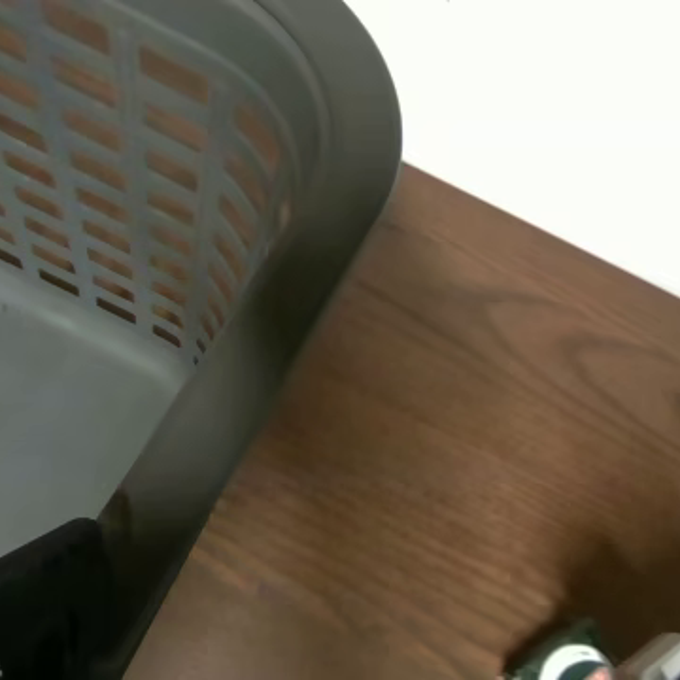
Prompt: The grey basket @ x=63, y=157: nearer than 10 cm to the end effector's fingertips?
A) Yes B) No
Response: B) No

